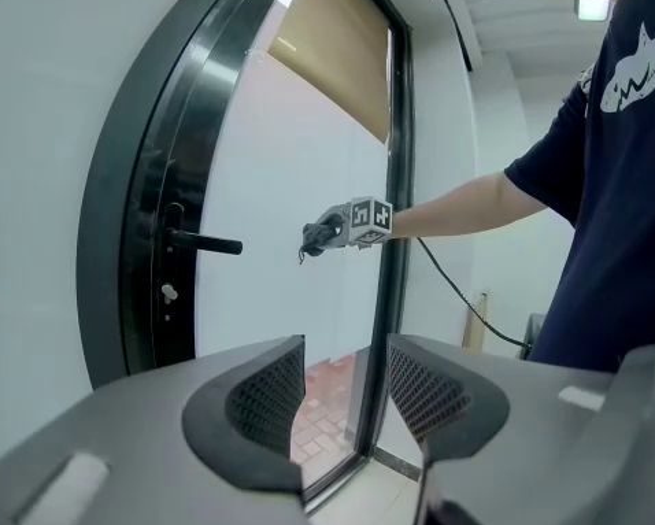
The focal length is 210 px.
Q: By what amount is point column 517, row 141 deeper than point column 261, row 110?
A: Just about 50.9 cm.
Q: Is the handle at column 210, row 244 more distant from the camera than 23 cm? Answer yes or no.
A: Yes.
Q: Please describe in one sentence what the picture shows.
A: Seen from between two gripper jaws, a person in a dark blue shirt extends an arm wearing a device with black-and-white markers in front of a black-framed glass door.
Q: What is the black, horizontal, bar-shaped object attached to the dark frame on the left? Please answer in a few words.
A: A door handle
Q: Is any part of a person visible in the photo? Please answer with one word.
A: Yes
